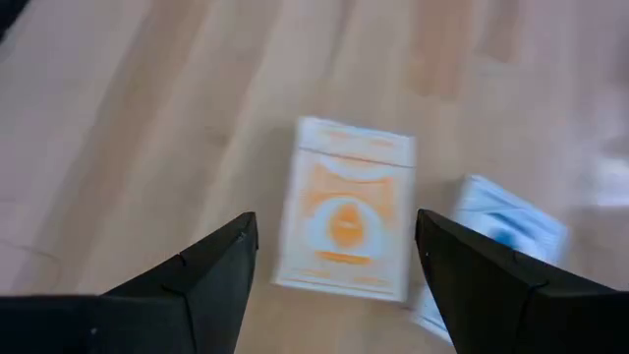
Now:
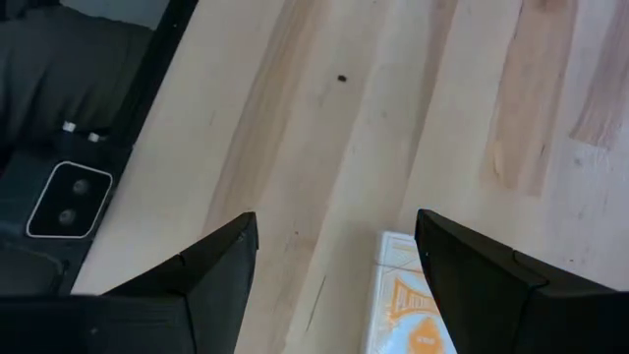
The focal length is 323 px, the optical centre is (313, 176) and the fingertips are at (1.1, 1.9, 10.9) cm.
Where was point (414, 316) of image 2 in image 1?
[334, 200]
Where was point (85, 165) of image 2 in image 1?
out of view
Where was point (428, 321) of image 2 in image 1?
[350, 205]
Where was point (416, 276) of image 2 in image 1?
[337, 161]
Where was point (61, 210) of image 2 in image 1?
out of view
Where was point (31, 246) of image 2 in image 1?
out of view
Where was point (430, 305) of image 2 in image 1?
[354, 190]
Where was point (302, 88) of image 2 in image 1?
out of view
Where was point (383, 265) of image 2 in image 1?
[303, 148]
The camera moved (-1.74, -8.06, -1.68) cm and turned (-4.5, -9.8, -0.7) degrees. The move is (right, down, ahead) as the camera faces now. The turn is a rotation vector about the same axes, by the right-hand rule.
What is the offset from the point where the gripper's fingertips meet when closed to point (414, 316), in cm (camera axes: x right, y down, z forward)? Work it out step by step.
Match in image 1: (334, 200)
Lens distortion: small
With the camera's turn undone = (334, 200) rotated by (4.5, 9.8, 0.7) degrees = (390, 175)
Disparity in y = 175 - 316 = -141 px
Pixels from centre = 175 - 176 = -1 px
Depth = (focal length * move down - pixels from centre * move ahead) / disparity = (323 * (-8.06) - (-1) * (-1.68)) / (-141) = (-2603.38 - 1.68) / (-141) = -2605.06 / (-141) = 18.5 cm
Right of the camera = (x - centre x) * depth / focal length = (414 - 313) * 18.5 / 323 = 5.8 cm
Down from the camera = (y - centre y) * depth / focal length = (316 - 176) * 18.5 / 323 = 8.0 cm
From the fingertips = (right, down, depth) - fingertips = (5.8, 8.0, 18.5) - (1.1, 1.9, 10.9) = (4.7, 6.1, 7.6) cm
Between the fingers? no
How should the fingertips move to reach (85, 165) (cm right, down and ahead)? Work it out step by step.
Match in image 1: out of view, so can't triangulate
Depth: about 18.3 cm
Right of the camera: about -13.1 cm
Down from the camera: about -0.6 cm
From the fingertips = (right, down, depth) - fingertips = (-13.1, -0.6, 18.3) - (1.1, 1.9, 10.9) = (-14.2, -2.5, 7.4) cm
Between the fingers? no
